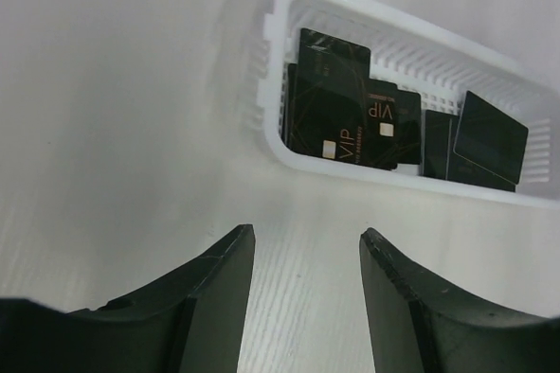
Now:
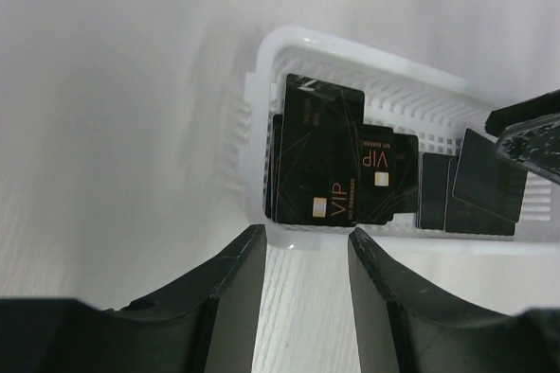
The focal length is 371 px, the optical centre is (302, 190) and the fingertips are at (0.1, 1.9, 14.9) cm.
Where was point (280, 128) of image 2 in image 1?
[293, 75]
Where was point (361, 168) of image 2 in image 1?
[367, 117]
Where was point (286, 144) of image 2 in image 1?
[299, 90]
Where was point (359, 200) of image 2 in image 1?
[365, 146]
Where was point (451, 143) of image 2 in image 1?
[453, 105]
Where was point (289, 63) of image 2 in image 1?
[303, 17]
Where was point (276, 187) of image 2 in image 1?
[290, 128]
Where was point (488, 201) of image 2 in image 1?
[489, 160]
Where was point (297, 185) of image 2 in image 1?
[308, 127]
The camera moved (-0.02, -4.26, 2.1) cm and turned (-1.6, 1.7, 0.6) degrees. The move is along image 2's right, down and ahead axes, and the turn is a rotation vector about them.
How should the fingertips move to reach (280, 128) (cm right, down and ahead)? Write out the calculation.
Same point in image 1: (293, 75)
Lens distortion: small
Corrected for the turn = (293, 75) rotated by (1.6, -1.7, -0.6) degrees = (281, 64)
Disparity in y = 64 − 128 = -64 px
Pixels from centre = 64 − 190 = -126 px
Depth = (focal length × move down − pixels from centre × move ahead) ÷ disparity = (371 × (-4.26) − (-126) × 2.1) ÷ (-64) = (-1580.46 − (-264.6)) ÷ (-64) = -1315.86 ÷ (-64) = 20.6 cm
Right of the camera = (x − centre x) × depth ÷ focal length = (280 − 302) × 20.6 ÷ 371 = -1.2 cm
Down from the camera = (y − centre y) × depth ÷ focal length = (128 − 190) × 20.6 ÷ 371 = -3.4 cm
Offset = (right, down, depth) − fingertips = (-1.2, -3.4, 20.6) − (0.1, 1.9, 14.9) = (-1.3, -5.3, 5.7) cm
Between the fingers? no
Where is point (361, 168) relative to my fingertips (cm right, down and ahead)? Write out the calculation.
Same point in image 1: (367, 117)
Lens distortion: small
Corrected for the turn = (367, 117) rotated by (1.6, -1.7, -0.6) degrees = (355, 106)
Disparity in y = 106 − 168 = -62 px
Pixels from centre = 106 − 190 = -84 px
Depth = (focal length × move down − pixels from centre × move ahead) ÷ disparity = (371 × (-4.26) − (-84) × 2.1) ÷ (-62) = (-1580.46 − (-176.4)) ÷ (-62) = -1404.06 ÷ (-62) = 22.6 cm
Right of the camera = (x − centre x) × depth ÷ focal length = (361 − 302) × 22.6 ÷ 371 = 3.6 cm
Down from the camera = (y − centre y) × depth ÷ focal length = (168 − 190) × 22.6 ÷ 371 = -1.3 cm
Offset = (right, down, depth) − fingertips = (3.6, -1.3, 22.6) − (0.1, 1.9, 14.9) = (3.5, -3.2, 7.7) cm
Between the fingers? no
